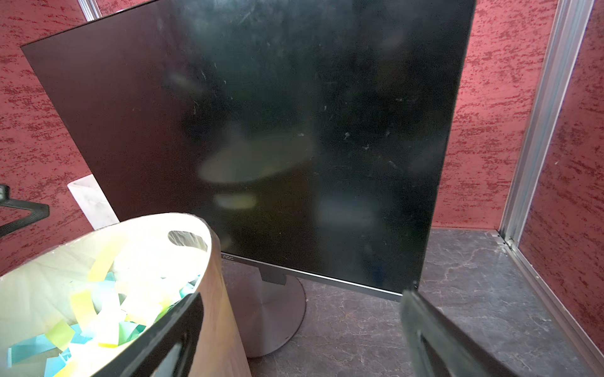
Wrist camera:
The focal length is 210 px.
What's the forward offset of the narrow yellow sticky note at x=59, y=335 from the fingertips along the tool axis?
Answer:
98 millimetres
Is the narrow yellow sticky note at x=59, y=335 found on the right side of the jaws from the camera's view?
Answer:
no
